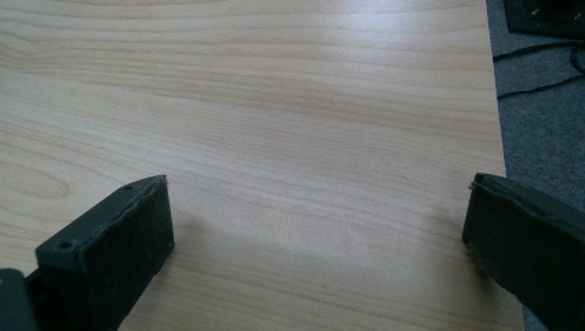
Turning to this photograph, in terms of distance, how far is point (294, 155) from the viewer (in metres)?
0.120

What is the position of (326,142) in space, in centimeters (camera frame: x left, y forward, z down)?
(-1.4, 12.2, -0.9)

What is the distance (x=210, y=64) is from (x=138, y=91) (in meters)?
0.036

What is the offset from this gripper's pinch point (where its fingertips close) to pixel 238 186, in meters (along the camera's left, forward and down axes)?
(0.029, 0.002, 0.002)

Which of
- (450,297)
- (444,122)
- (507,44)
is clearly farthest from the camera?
(507,44)

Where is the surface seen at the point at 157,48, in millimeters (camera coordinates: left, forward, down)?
(68, 152, -59)

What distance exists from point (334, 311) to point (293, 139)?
65 mm

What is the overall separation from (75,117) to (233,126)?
0.074 meters

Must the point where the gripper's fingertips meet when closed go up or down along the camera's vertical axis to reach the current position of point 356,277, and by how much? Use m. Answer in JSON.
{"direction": "down", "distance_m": 0.030}

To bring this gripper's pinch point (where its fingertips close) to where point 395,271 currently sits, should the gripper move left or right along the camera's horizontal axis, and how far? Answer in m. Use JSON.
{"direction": "right", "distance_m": 0.025}

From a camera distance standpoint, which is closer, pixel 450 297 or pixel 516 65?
pixel 450 297

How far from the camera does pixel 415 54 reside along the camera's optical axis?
0.142m

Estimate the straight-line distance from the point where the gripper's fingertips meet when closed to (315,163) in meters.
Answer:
0.009

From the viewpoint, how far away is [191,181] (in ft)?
0.384

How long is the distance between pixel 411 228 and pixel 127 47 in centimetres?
15.8

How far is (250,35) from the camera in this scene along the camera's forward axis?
0.504ft

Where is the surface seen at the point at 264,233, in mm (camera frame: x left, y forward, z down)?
(10, 106, 24)

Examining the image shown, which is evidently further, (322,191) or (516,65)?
(516,65)

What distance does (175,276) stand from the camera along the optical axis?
10.1cm

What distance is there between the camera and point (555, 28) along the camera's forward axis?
2.656 feet

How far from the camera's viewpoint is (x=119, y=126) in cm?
13.1

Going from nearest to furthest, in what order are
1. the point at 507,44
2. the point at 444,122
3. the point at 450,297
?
the point at 450,297
the point at 444,122
the point at 507,44

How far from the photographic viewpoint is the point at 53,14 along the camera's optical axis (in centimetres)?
16.8

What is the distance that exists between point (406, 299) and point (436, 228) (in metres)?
0.027

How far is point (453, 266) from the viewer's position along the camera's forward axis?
0.098 meters

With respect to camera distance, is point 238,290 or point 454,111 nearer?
point 238,290

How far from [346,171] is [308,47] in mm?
70
